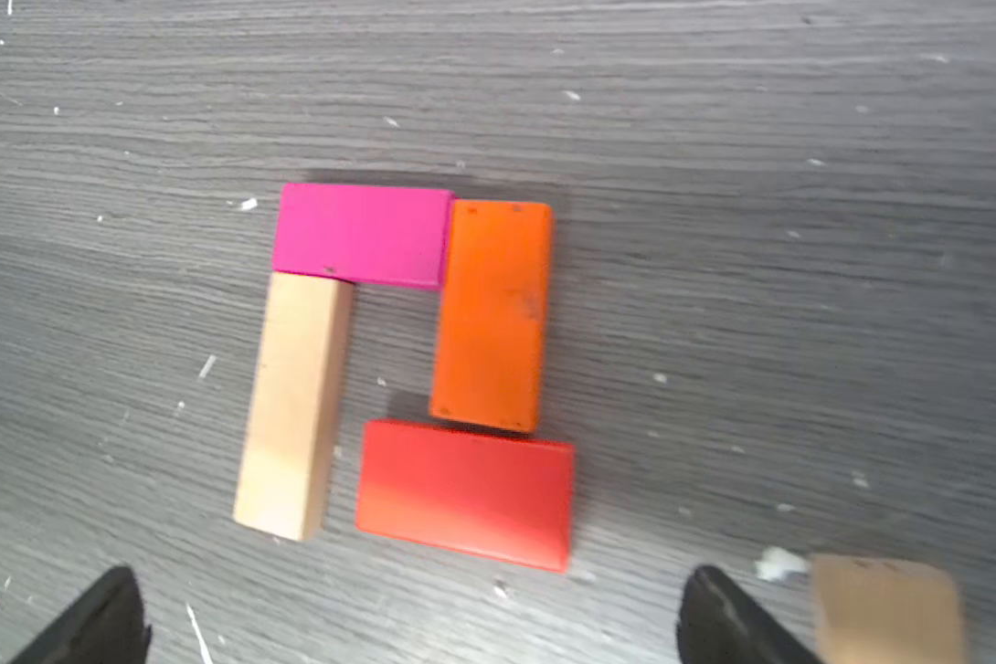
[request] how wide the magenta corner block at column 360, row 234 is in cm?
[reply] roughly 3 cm
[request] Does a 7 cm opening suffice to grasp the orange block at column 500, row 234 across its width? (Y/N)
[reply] Y.
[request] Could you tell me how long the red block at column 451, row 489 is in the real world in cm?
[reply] That's around 6 cm.
